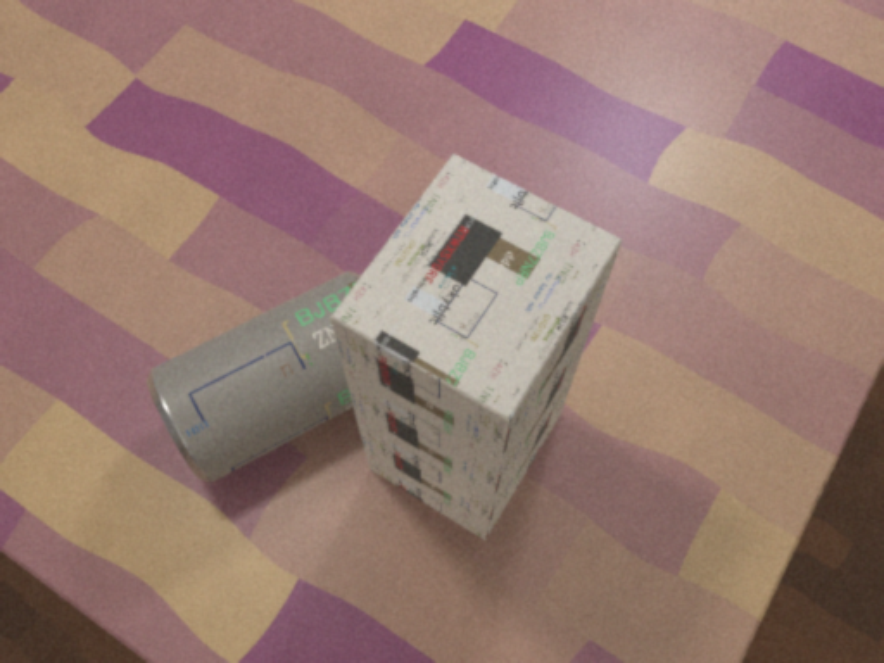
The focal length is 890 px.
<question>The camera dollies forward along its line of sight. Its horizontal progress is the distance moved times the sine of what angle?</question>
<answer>approximately 25°</answer>
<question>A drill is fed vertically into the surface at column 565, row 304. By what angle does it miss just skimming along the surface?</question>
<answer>approximately 89°</answer>
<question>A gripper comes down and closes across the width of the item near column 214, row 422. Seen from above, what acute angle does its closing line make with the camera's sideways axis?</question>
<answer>approximately 60°</answer>
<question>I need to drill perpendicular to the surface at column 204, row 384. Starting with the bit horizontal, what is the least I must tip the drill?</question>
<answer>approximately 89°</answer>
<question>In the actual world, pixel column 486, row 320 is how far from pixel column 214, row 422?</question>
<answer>approximately 180 mm</answer>
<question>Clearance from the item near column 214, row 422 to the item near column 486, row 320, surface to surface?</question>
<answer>approximately 6 mm</answer>
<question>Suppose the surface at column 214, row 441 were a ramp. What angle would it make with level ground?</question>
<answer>approximately 50°</answer>
